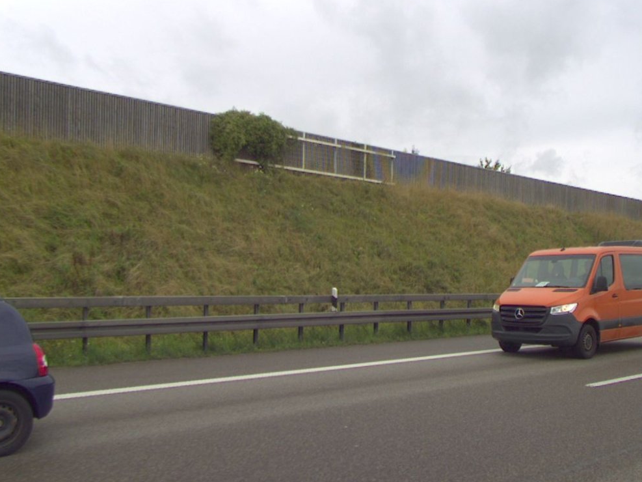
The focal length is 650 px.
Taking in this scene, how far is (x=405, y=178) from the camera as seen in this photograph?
36.0 m

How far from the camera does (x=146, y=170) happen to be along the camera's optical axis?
23.6 metres

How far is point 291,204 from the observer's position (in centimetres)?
2696

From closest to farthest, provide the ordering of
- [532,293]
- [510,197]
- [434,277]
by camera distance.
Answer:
[532,293], [434,277], [510,197]

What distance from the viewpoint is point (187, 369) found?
1085 cm

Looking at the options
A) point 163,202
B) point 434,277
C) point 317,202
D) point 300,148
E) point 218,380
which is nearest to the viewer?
point 218,380

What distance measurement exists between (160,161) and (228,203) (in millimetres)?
3098

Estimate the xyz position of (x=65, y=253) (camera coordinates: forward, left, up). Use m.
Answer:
(17.96, 7.11, -0.32)

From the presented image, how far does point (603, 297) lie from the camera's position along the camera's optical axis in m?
13.3

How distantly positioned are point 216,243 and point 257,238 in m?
1.77

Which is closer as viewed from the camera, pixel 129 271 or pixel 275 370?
pixel 275 370

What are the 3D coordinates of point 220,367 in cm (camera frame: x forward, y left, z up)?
(1119, 177, -212)

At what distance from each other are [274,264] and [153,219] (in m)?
4.29

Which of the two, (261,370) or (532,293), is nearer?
(261,370)

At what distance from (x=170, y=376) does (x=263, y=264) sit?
477 inches

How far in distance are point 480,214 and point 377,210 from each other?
8.37 meters

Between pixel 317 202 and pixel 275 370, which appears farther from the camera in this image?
pixel 317 202

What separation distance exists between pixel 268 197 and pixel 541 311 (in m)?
15.3

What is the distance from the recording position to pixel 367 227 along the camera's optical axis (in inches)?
1101

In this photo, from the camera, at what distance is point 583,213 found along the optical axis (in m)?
45.6

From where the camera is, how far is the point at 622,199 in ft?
173

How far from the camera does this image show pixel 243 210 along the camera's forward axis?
81.4ft

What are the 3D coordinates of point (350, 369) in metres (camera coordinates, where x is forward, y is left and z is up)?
(10.94, -0.51, -2.11)
